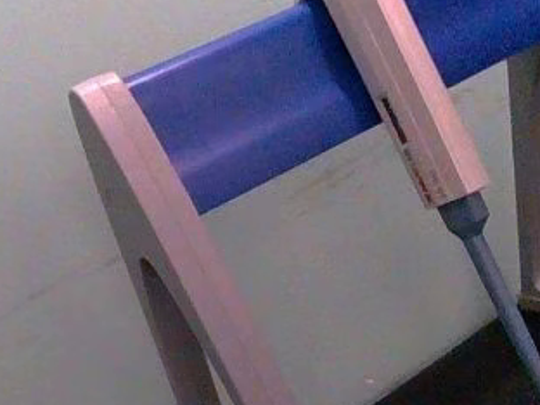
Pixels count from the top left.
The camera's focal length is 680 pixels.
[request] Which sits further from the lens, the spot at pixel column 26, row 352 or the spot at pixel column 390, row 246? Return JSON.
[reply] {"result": "spot at pixel column 390, row 246"}
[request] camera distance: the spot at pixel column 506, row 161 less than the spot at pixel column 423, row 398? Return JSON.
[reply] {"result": false}
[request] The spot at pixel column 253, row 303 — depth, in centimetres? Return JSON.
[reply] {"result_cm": 40.8}
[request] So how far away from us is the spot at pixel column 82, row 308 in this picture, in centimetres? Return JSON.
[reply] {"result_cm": 36.8}
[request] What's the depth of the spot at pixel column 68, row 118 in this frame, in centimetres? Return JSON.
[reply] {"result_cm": 35.3}
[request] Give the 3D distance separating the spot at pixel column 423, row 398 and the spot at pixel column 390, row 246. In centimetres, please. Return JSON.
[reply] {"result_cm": 9.9}
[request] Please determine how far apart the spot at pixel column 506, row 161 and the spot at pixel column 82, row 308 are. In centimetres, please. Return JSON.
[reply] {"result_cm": 29.6}
